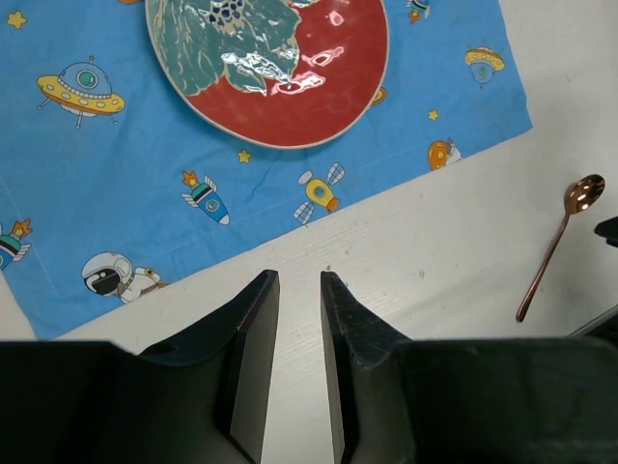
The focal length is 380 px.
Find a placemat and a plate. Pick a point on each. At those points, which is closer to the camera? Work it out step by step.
Placemat: at (127, 195), depth ≈ 30.7 cm
Plate: at (284, 72), depth ≈ 34.4 cm
Compare the depths: 30.7 < 34.4
Closer to the camera: placemat
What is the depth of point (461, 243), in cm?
42.4
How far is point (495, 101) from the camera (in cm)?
43.4
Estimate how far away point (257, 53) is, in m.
0.34
